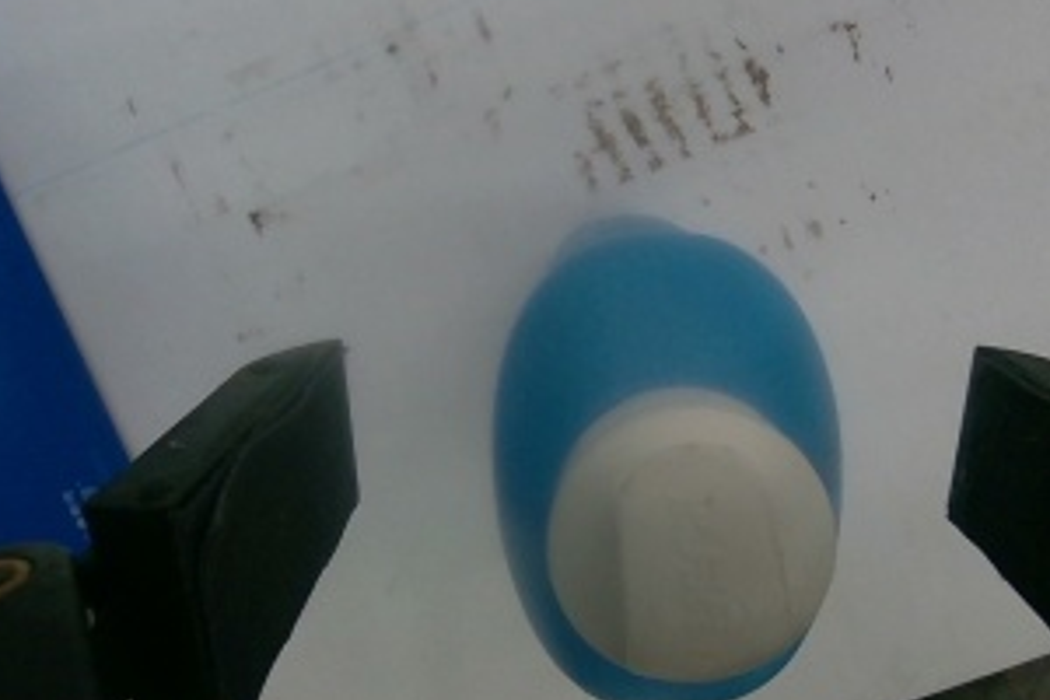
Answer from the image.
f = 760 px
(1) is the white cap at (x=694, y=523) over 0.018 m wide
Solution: Yes.
